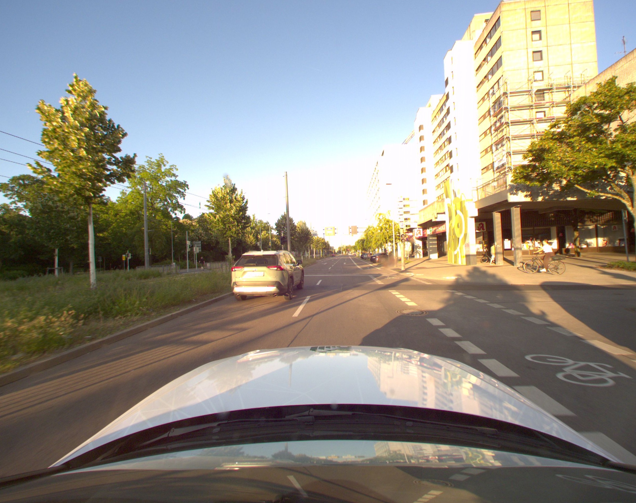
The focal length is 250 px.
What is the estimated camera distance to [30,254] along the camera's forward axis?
41.0 meters

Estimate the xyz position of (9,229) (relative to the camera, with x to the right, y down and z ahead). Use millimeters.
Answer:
(-40052, -2841, 34626)

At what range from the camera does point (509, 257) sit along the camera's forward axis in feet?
82.6

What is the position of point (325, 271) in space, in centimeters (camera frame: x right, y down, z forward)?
(68, 171, 2204)

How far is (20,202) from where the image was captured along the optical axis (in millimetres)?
59922

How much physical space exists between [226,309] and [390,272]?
15.1 metres

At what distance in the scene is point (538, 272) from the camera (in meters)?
13.1

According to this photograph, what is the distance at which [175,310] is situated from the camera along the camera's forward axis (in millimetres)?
6843

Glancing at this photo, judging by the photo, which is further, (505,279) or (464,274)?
(464,274)

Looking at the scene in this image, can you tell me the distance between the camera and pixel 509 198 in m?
16.5

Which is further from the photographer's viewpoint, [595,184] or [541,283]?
[595,184]

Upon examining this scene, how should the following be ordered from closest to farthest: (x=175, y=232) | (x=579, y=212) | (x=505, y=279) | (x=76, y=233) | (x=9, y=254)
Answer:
(x=505, y=279) < (x=76, y=233) < (x=579, y=212) < (x=9, y=254) < (x=175, y=232)

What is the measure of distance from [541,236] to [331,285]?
110ft

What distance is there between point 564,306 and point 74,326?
10.3 meters

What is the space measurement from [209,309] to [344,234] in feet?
162

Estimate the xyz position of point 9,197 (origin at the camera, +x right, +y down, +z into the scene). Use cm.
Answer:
(-7365, -1275, 6366)

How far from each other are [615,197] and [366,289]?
18.5 metres

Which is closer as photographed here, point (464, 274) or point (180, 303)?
point (180, 303)

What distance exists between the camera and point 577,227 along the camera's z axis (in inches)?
1046

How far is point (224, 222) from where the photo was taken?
1581 centimetres

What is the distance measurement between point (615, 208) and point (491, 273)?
14431mm

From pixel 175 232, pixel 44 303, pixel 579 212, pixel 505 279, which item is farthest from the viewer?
pixel 175 232

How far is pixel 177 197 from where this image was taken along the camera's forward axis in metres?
50.7
